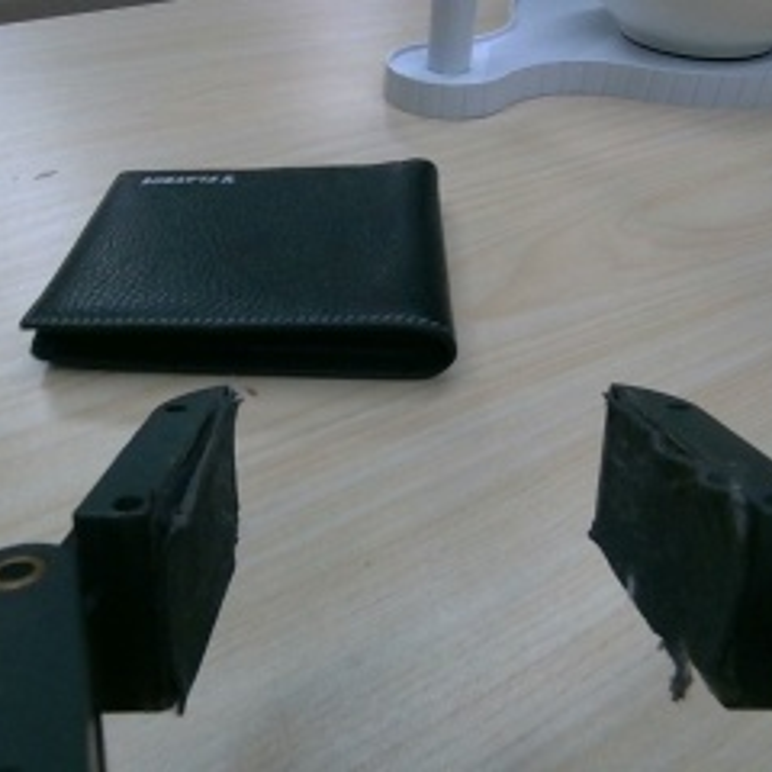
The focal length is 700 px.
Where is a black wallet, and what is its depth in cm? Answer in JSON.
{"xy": [265, 271], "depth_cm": 19.6}
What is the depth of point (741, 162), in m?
0.287
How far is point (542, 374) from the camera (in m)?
0.191
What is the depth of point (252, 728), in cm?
12.3
